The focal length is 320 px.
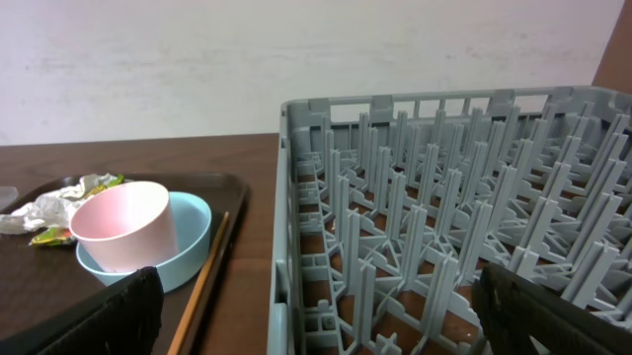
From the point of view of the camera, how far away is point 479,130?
431 millimetres

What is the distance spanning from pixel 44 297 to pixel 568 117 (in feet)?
2.110

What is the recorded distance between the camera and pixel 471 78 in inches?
22.75

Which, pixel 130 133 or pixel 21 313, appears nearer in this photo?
pixel 21 313

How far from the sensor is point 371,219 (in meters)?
0.374

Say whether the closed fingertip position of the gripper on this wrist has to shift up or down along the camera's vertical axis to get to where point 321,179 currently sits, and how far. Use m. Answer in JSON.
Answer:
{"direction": "up", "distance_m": 0.030}

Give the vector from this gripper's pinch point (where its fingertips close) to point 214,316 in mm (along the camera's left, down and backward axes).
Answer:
(84, 85, -178)

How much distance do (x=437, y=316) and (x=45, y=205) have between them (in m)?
0.430

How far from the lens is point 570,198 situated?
1.224 feet

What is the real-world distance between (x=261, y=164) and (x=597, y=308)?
42.0 centimetres

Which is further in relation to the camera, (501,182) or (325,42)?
(325,42)

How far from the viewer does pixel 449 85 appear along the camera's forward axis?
0.583 meters

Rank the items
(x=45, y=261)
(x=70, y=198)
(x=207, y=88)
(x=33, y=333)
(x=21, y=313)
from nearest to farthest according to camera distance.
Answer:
(x=33, y=333) → (x=21, y=313) → (x=45, y=261) → (x=70, y=198) → (x=207, y=88)

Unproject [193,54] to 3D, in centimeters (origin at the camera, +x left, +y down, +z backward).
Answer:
(20.7, -20.9, -54.9)

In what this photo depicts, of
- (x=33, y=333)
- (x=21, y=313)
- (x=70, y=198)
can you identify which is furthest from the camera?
(x=70, y=198)

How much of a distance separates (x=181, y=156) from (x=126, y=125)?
0.521 ft

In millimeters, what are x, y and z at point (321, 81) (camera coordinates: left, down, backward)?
(-15, -171, -576)

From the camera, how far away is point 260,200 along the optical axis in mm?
420

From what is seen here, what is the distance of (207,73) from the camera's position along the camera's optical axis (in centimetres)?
56.6

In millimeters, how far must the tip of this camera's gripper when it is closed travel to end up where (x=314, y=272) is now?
213

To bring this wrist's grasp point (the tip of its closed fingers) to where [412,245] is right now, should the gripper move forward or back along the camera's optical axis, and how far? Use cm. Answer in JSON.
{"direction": "forward", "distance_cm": 17.0}

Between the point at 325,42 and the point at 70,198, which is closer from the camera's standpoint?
the point at 70,198

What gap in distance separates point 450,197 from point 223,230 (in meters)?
0.238

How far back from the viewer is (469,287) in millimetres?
279

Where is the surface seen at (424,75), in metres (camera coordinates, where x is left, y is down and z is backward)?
(-0.199, -0.181, -0.573)

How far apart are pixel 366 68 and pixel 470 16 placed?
0.186 meters

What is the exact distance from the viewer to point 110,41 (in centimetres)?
53.6
